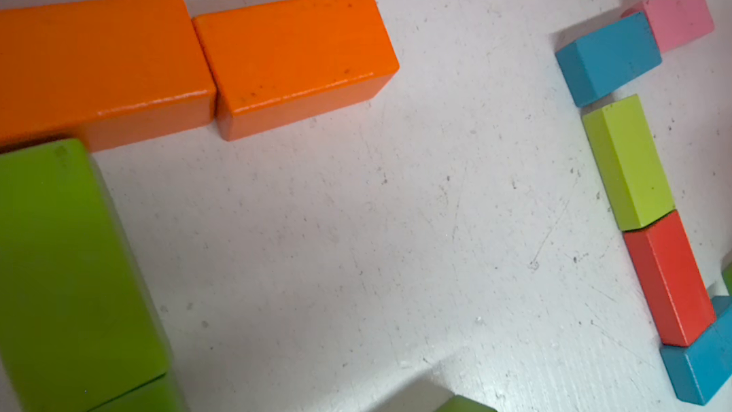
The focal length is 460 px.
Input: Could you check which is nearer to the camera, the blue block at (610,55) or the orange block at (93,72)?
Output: The orange block.
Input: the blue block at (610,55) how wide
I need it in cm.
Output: 2.8 cm.
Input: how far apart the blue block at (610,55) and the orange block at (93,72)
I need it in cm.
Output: 21.1 cm.
